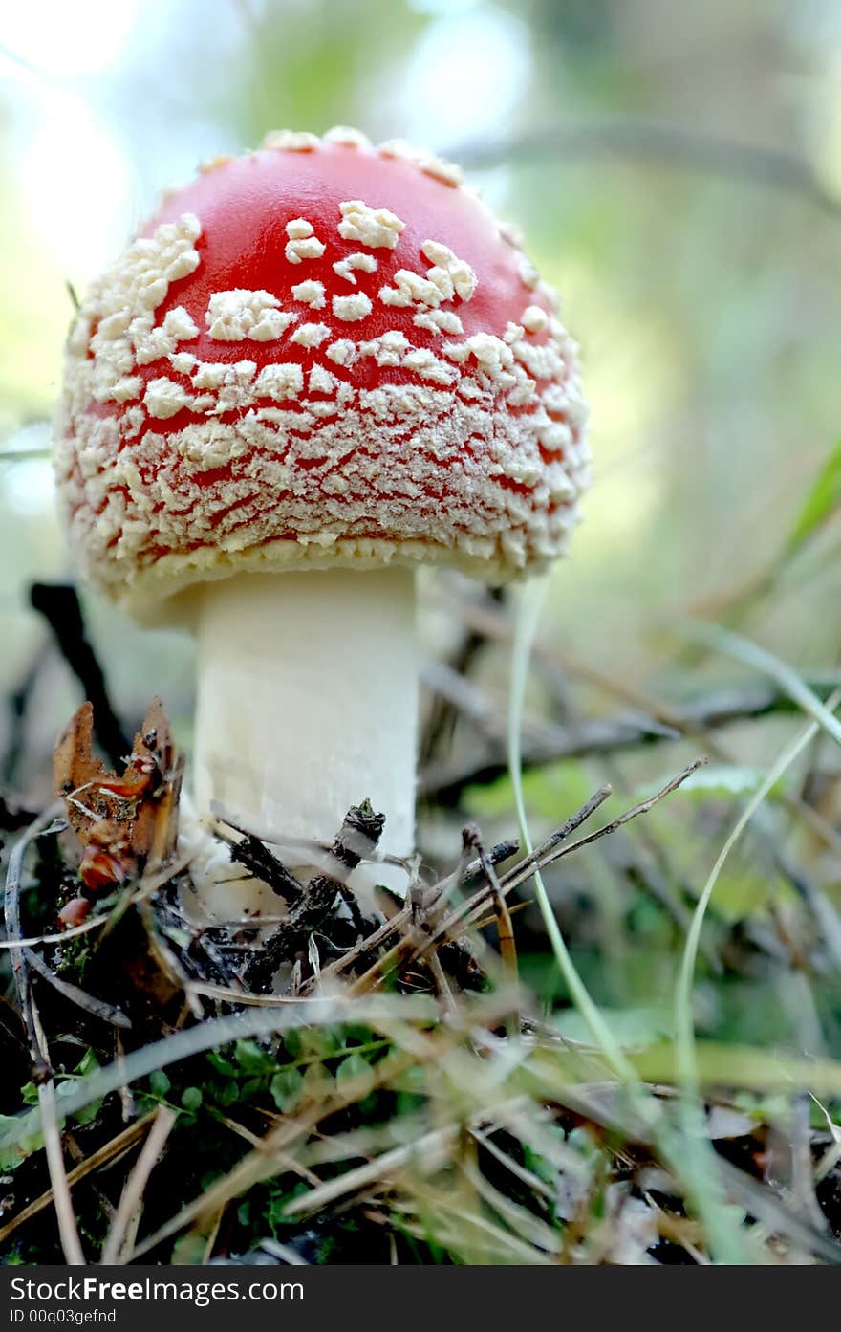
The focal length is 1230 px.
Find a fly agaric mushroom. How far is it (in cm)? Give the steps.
Position in the image: (317, 454)
Opposite edges: (231, 907), (343, 129)
Size in pixels = √((343 − 231)² + (907 − 129)²) = 786 px
Actual size ≈ 10.1 cm
Depth = focal length × actual size ÷ size in pixels = 1230 × 10.1 ÷ 786 = 15.8 cm
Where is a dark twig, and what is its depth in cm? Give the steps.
Position in the image: (321, 895)
Opposite edges: (254, 989), (378, 814)
Size in pixels = √((378 − 254)² + (989 − 814)²) = 214 px
Actual size ≈ 2.5 cm
Depth = focal length × actual size ÷ size in pixels = 1230 × 2.5 ÷ 214 = 14.4 cm
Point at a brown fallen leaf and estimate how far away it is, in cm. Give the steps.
Position in the image: (118, 799)
Opposite edges: (118, 882), (153, 700)
Size in pixels = √((153 − 118)² + (882 − 700)²) = 185 px
Actual size ≈ 2.0 cm
Depth = focal length × actual size ÷ size in pixels = 1230 × 2.0 ÷ 185 = 13.3 cm
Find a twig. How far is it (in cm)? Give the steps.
Position in the image: (56, 1154)
Opposite edges: (30, 996), (72, 1266)
Size in pixels = √((72 − 30)² + (1266 − 996)²) = 273 px
Actual size ≈ 2.7 cm
Depth = focal length × actual size ÷ size in pixels = 1230 × 2.7 ÷ 273 = 12.2 cm
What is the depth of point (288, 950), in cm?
14.1
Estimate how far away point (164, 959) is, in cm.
12.8
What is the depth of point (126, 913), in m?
0.130
